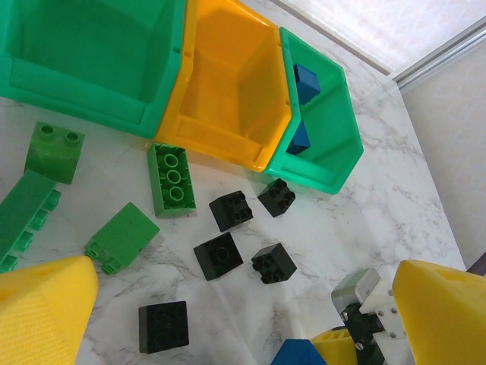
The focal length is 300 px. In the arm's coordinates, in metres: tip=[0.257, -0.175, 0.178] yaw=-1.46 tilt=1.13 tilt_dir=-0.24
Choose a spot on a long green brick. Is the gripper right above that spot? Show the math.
Long green brick: at (34, 197)
Spot straight below the gripper: (110, 310)
Offset right in the image ≈ -0.068 m
Offset up in the image ≈ 0.060 m
Image right, in the arm's axes = (cos(yaw), sin(yaw)) = (cos(-1.46), sin(-1.46)) = (0.111, -0.994)
Image up, in the arm's axes = (-sin(yaw), cos(yaw)) = (0.994, 0.111)
Move = offset right × image right + offset up × image up = -0.068 × (0.111, -0.994) + 0.060 × (0.994, 0.111) = (0.052, 0.074) m
Target = tip + move = (0.257, -0.175) + (0.052, 0.074) = (0.309, -0.101) m
Length of the move = √(0.052² + 0.074²) = 0.090 m
Lined up (within 0.02 m)? 0.090 ≥ 0.02, so no
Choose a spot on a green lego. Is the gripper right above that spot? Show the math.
Green lego: at (55, 148)
Spot straight below the gripper: (110, 310)
Offset right in the image ≈ -0.068 m
Offset up in the image ≈ 0.098 m
Image right, in the arm's axes = (cos(yaw), sin(yaw)) = (cos(-1.46), sin(-1.46)) = (0.111, -0.994)
Image up, in the arm's axes = (-sin(yaw), cos(yaw)) = (0.994, 0.111)
Move = offset right × image right + offset up × image up = -0.068 × (0.111, -0.994) + 0.098 × (0.994, 0.111) = (0.090, 0.078) m
Target = tip + move = (0.257, -0.175) + (0.090, 0.078) = (0.347, -0.097) m
Length of the move = √(0.090² + 0.078²) = 0.119 m
Lined up (within 0.02 m)? 0.119 ≥ 0.02, so no
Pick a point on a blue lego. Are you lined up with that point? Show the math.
Blue lego: at (296, 351)
Spot straight below the gripper: (110, 310)
Offset right in the image ≈ 0.157 m
Offset up in the image ≈ -0.026 m
Image right, in the arm's axes = (cos(yaw), sin(yaw)) = (cos(-1.46), sin(-1.46)) = (0.111, -0.994)
Image up, in the arm's axes = (-sin(yaw), cos(yaw)) = (0.994, 0.111)
Move = offset right × image right + offset up × image up = 0.157 × (0.111, -0.994) + (-0.026) × (0.994, 0.111) = (-0.008, -0.159) m
Target = tip + move = (0.257, -0.175) + (-0.008, -0.159) = (0.249, -0.334) m
Length of the move = √((-0.008)² + (-0.159)²) = 0.159 m
Lined up (within 0.02 m)? 0.159 ≥ 0.02, so no
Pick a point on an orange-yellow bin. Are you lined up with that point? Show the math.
Orange-yellow bin: at (228, 113)
Spot straight below the gripper: (110, 310)
Offset right in the image ≈ 0.089 m
Offset up in the image ≈ 0.228 m
Image right, in the arm's axes = (cos(yaw), sin(yaw)) = (cos(-1.46), sin(-1.46)) = (0.111, -0.994)
Image up, in the arm's axes = (-sin(yaw), cos(yaw)) = (0.994, 0.111)
Move = offset right × image right + offset up × image up = 0.089 × (0.111, -0.994) + 0.228 × (0.994, 0.111) = (0.237, -0.063) m
Target = tip + move = (0.257, -0.175) + (0.237, -0.063) = (0.494, -0.238) m
Length of the move = √(0.237² + (-0.063)²) = 0.245 m
Lined up (within 0.02 m)? 0.245 ≥ 0.02, so no
